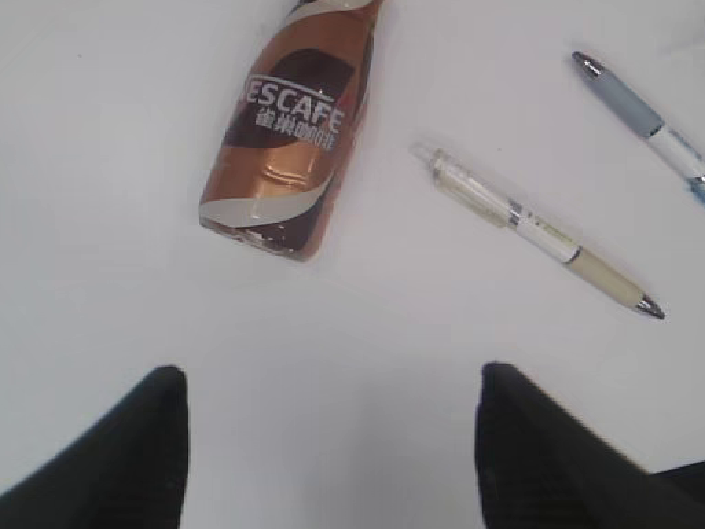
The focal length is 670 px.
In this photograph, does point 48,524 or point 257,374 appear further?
point 257,374

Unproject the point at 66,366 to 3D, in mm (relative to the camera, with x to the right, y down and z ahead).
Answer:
(-144, 51, 339)

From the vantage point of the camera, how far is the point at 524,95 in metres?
0.35

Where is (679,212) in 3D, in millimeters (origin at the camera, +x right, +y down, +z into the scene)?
(167, -27, 357)

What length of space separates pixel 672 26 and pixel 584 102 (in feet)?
0.20

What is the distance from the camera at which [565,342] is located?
1.167 feet

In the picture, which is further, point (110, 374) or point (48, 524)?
point (110, 374)

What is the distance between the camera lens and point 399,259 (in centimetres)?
34.9

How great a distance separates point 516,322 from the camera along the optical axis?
35.4 cm

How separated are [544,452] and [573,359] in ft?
0.92

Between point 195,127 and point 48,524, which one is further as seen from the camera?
point 195,127

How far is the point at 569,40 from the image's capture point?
35.1 centimetres

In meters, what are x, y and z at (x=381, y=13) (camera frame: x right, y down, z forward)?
(0.015, -0.129, 0.344)

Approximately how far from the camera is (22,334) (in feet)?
1.11

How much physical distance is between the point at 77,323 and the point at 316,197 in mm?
145

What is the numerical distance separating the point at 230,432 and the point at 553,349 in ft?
0.56

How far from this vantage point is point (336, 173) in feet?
0.99

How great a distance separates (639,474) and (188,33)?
0.31 metres

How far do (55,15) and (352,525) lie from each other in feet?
0.98

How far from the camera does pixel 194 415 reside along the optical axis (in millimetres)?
344

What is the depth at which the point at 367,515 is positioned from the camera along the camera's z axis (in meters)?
0.35
